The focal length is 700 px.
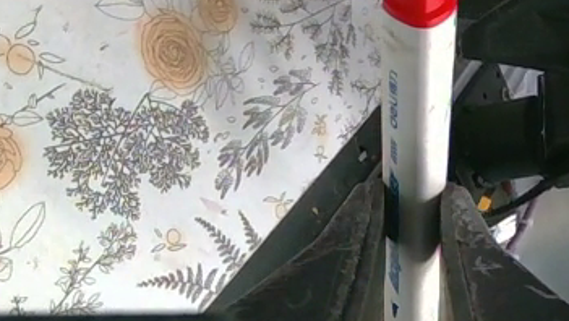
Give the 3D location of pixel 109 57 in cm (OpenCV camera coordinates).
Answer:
(-7.7, -4.7, 33.1)

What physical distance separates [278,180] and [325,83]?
0.255 feet

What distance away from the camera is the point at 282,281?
3.75 inches

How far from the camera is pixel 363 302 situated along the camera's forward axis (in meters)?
0.089

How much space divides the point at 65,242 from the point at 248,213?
10.2 cm

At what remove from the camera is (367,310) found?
3.62 inches

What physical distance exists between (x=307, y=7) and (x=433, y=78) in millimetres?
326

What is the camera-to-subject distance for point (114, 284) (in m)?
0.317

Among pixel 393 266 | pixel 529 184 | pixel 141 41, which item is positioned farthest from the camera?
pixel 529 184

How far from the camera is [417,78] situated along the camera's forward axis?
0.407ft

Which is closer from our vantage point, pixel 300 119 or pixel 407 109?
pixel 407 109

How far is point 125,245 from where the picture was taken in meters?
0.324

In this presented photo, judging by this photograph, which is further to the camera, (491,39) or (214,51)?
(214,51)

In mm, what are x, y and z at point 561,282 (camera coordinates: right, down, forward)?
(271, 122, 658)

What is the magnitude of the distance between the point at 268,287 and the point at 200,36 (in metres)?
0.293

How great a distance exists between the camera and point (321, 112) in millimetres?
434

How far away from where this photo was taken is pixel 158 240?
0.336m

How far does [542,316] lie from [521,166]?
0.450m

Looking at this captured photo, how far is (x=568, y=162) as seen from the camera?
455 millimetres

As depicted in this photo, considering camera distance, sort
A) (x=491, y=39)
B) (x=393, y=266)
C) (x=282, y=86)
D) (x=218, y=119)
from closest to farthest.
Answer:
(x=393, y=266) < (x=491, y=39) < (x=218, y=119) < (x=282, y=86)

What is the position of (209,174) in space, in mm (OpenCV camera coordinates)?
(-36, 6, 364)

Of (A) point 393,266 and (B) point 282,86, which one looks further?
(B) point 282,86

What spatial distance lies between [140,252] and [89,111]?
6.6 cm
